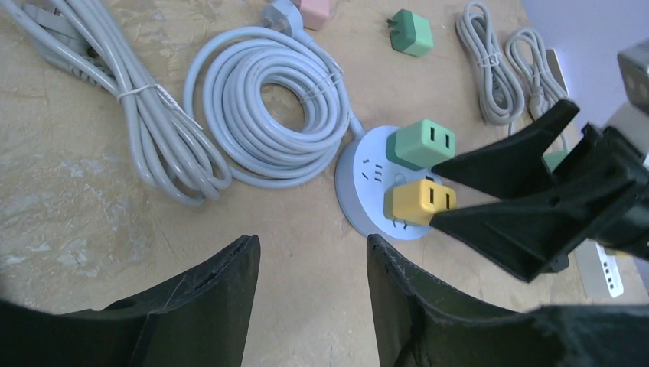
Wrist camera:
How far is the yellow plug at (418, 199) from the end of the gripper fingers? A rough figure will do.
Answer:
The yellow plug at (418, 199) is 126 mm away.
